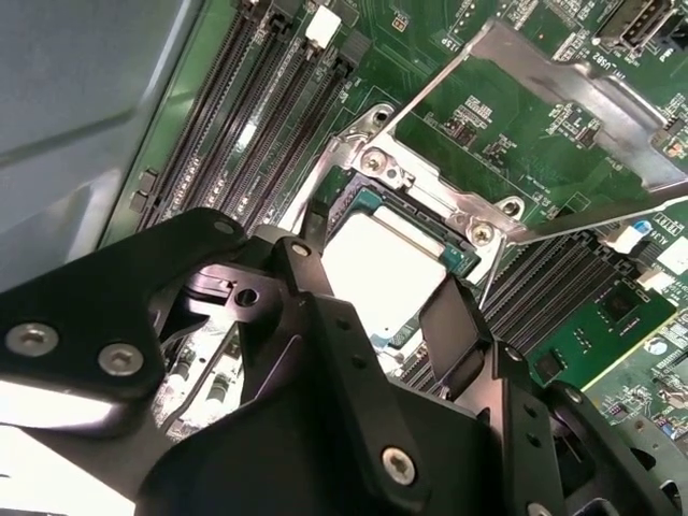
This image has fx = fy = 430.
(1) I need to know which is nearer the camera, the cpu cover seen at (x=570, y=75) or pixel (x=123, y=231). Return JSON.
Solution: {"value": "cpu cover seen at (x=570, y=75)"}
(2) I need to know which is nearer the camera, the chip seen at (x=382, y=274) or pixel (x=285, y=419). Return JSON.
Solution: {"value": "pixel (x=285, y=419)"}
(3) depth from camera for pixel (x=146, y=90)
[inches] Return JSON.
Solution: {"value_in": 4.9}
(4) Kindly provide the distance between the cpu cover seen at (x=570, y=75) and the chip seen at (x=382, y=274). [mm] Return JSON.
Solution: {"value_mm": 86}
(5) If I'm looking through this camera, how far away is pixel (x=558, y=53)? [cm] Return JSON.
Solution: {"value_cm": 12.5}
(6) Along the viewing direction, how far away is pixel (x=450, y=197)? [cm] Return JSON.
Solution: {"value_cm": 14.1}
